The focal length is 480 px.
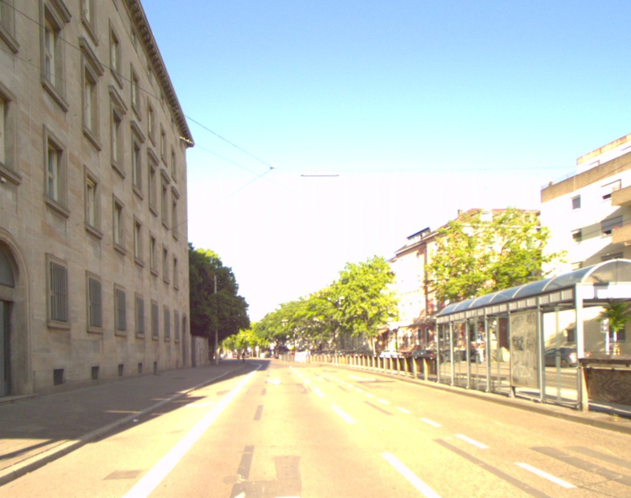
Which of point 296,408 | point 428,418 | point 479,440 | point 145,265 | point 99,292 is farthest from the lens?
point 145,265

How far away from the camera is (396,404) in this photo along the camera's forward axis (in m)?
13.1

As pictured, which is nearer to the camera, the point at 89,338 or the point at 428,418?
the point at 428,418

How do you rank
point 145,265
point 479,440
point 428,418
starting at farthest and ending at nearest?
point 145,265
point 428,418
point 479,440

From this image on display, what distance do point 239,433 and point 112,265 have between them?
15.0 m

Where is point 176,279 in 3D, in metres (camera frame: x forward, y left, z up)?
(36.37, 10.91, -2.38)

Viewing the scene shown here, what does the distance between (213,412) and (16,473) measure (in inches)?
267

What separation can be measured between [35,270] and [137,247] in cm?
1247

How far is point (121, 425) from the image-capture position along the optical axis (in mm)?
9775

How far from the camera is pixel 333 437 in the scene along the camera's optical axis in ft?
27.8

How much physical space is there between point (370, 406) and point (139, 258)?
18380 mm

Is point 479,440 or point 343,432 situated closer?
point 479,440

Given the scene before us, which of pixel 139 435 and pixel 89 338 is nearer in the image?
pixel 139 435

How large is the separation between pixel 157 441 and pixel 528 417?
7942mm

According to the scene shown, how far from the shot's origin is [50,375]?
47.1 feet

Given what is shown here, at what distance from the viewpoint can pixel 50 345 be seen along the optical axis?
48.0ft

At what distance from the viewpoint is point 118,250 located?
22140mm

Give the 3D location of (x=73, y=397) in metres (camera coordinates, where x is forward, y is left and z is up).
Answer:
(14.49, 8.10, -4.84)

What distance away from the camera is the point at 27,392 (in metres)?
12.8

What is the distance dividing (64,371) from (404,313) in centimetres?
5377

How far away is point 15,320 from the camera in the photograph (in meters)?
13.1

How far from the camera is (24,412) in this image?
10.9 metres

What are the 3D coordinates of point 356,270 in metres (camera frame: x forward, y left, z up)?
(66.40, -5.20, -3.27)
